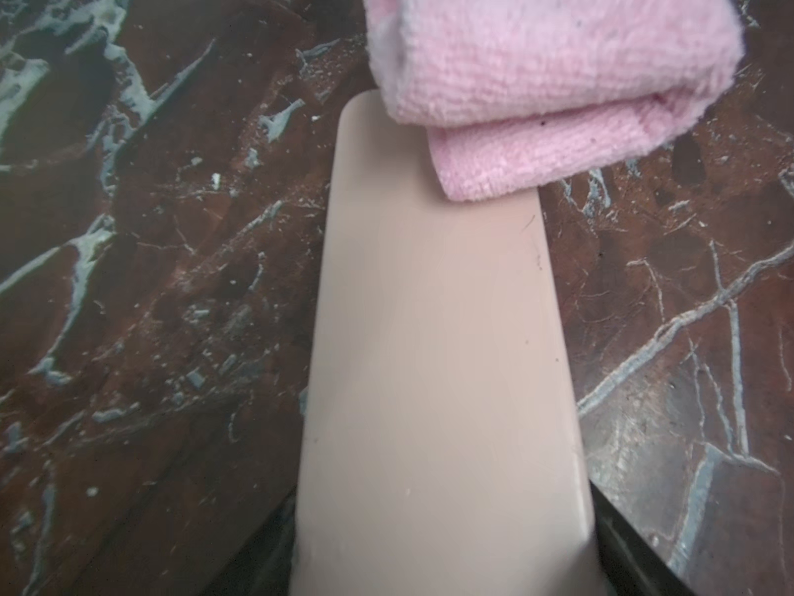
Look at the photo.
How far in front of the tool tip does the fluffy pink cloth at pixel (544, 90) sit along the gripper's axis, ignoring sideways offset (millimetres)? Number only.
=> 25
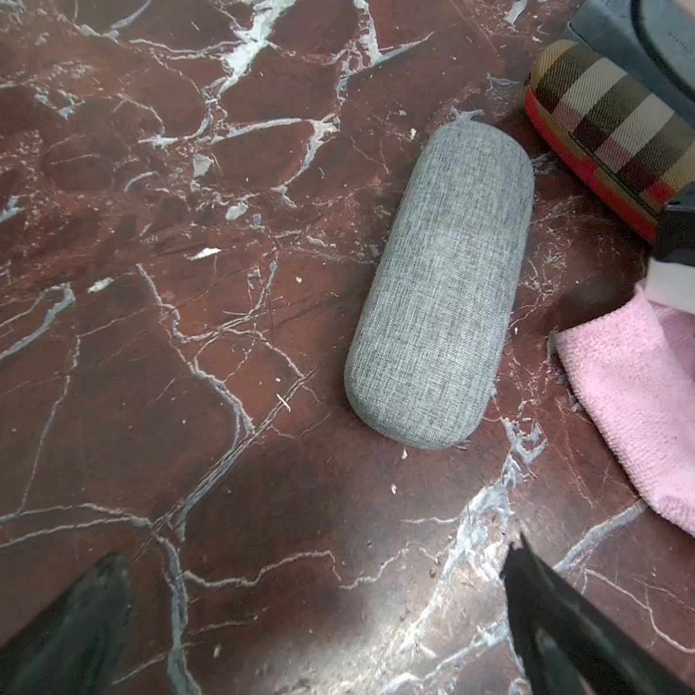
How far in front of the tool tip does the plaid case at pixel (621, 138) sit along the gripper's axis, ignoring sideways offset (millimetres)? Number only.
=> 172
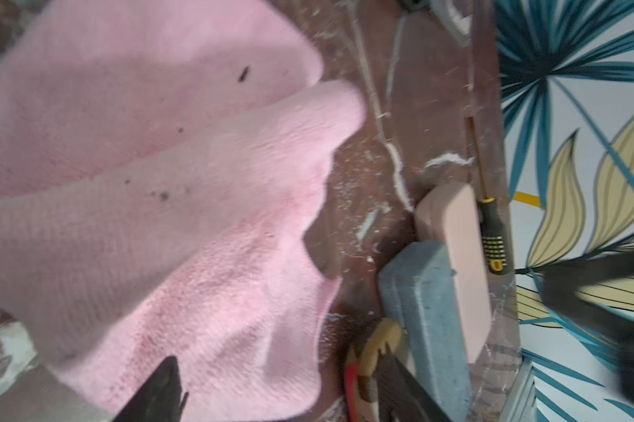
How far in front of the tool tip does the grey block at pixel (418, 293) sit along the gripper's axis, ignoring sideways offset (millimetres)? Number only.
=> 112
